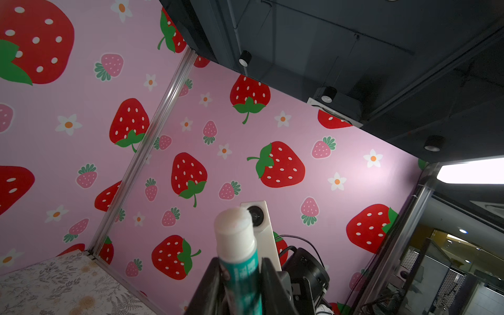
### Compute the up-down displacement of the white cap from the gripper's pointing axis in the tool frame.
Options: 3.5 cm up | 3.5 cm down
3.5 cm up

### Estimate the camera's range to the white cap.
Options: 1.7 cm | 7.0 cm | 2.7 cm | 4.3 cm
7.0 cm

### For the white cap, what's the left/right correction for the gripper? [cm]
0.5 cm left

